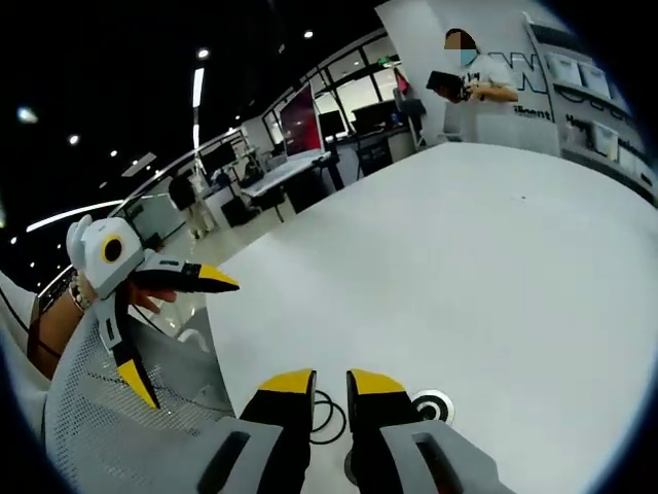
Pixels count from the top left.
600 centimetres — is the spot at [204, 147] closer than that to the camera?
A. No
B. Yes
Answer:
B.
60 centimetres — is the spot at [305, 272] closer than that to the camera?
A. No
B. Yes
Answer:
B.
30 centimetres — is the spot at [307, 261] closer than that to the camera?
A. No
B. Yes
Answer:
A.
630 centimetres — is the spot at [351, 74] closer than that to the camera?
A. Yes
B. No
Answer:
A.
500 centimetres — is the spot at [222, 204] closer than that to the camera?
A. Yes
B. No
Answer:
A.
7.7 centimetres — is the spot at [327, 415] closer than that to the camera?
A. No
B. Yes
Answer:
A.
